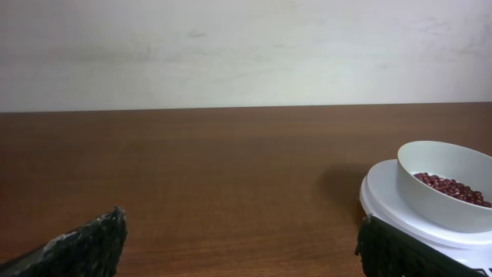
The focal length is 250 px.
Along the tool axis, the scale near (465, 246) sits beyond the tool tip by 10.5 cm.
The sideways and vertical offset from the gripper's axis to the scale near (465, 246) is 22.0 cm right and 13.4 cm down.
Distance from the fingertips to the bowl near (447, 160): 34.1 cm.
